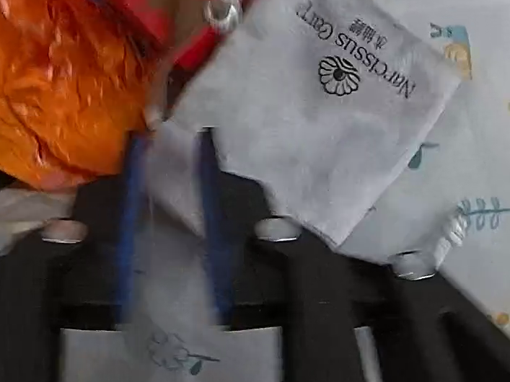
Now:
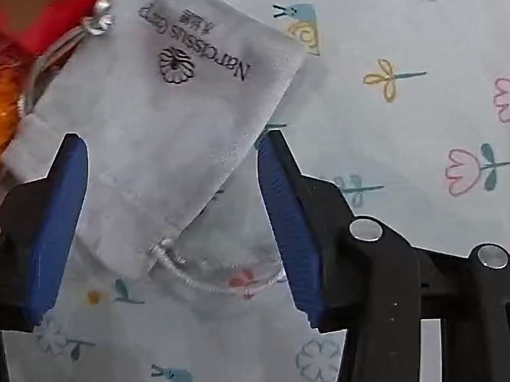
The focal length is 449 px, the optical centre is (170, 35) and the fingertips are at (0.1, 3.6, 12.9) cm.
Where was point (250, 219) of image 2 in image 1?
[388, 235]
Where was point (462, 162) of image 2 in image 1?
out of view
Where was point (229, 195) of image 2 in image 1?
[378, 212]
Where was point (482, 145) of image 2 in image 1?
out of view
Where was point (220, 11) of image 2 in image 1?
[390, 26]
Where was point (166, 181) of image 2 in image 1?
[320, 197]
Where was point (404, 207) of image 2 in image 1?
out of view
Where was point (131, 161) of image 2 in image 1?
[284, 175]
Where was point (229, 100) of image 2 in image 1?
[391, 118]
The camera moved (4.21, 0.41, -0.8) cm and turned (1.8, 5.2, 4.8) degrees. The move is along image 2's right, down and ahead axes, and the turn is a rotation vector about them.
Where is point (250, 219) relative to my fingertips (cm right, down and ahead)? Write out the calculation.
Match in image 1: (388, 235)
Lens distortion: too large to triangulate
Depth ~ 13.3 cm
Right of the camera ~ 2.5 cm
Down from the camera ~ 5.9 cm
From the fingertips = (right, down, depth) - fingertips = (2.5, 5.9, 13.3) - (0.1, 3.6, 12.9) = (2.4, 2.3, 0.4) cm
Between the fingers? no
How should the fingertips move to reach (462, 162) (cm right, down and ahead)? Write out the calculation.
Match in image 1: out of view, so can't triangulate
Depth ~ 11.6 cm
Right of the camera ~ 9.2 cm
Down from the camera ~ 4.0 cm
From the fingertips = (right, down, depth) - fingertips = (9.2, 4.0, 11.6) - (0.1, 3.6, 12.9) = (9.1, 0.4, -1.3) cm
Between the fingers? no
